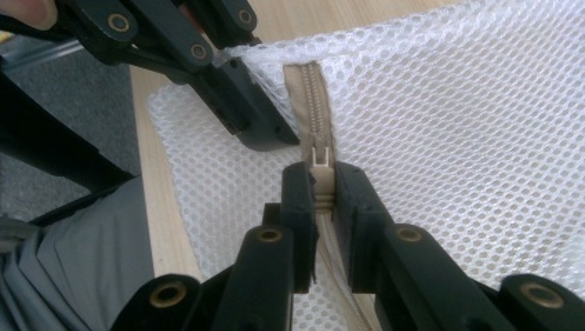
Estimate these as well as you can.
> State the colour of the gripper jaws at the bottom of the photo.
Black
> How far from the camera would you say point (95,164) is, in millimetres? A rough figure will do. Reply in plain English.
Point (95,164) sits 338 mm from the camera.
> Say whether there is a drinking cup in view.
No, there isn't
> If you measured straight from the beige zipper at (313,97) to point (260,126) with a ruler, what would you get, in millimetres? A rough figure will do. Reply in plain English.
A straight line from the beige zipper at (313,97) to point (260,126) would be 25 mm long.
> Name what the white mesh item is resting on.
A wooden tabletop
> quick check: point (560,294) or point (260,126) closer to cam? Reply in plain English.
In the depth comparison of point (560,294) and point (260,126), the closer one is point (560,294).
